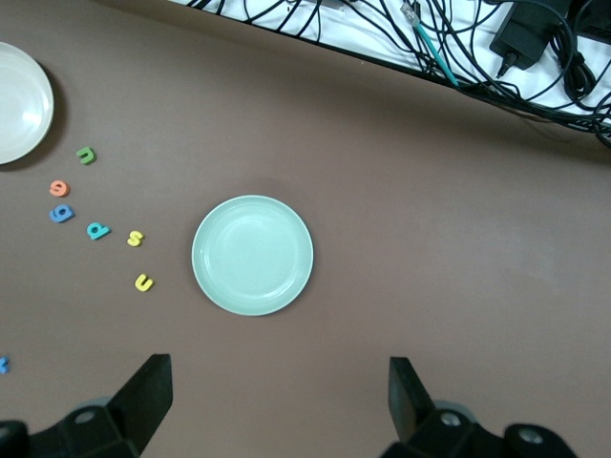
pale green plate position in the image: (253, 254)
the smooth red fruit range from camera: Not in this picture
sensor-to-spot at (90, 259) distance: 616 millimetres
